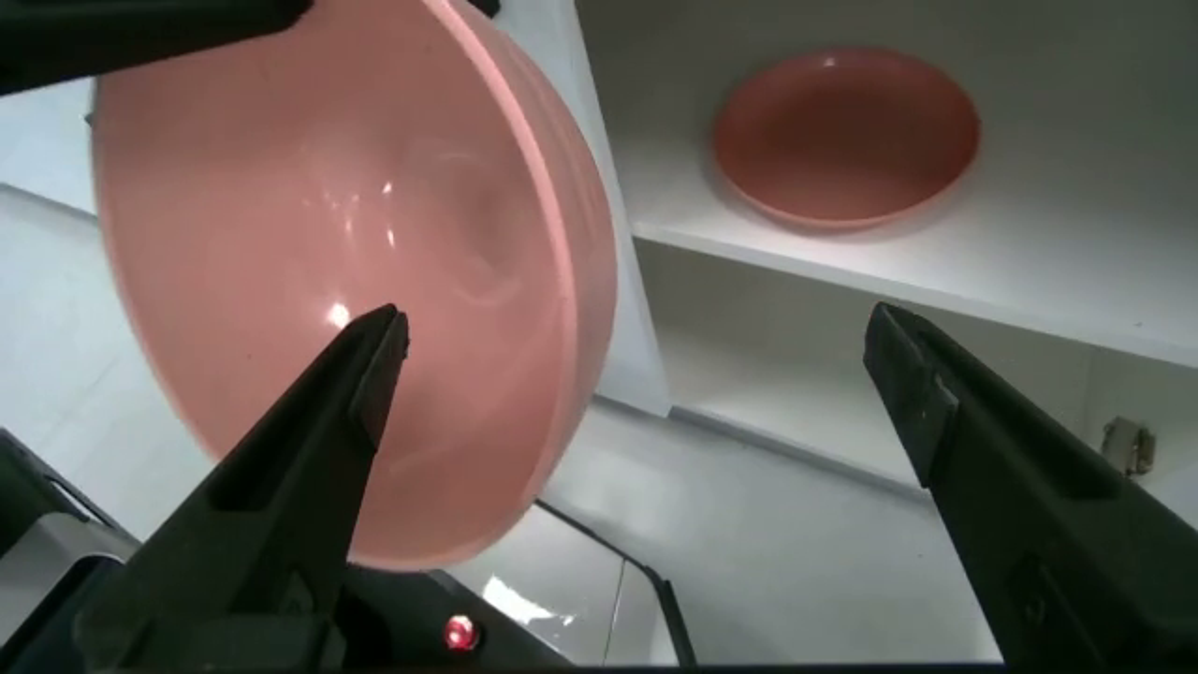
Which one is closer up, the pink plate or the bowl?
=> The nearer one is the bowl.
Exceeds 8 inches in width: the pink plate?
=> no
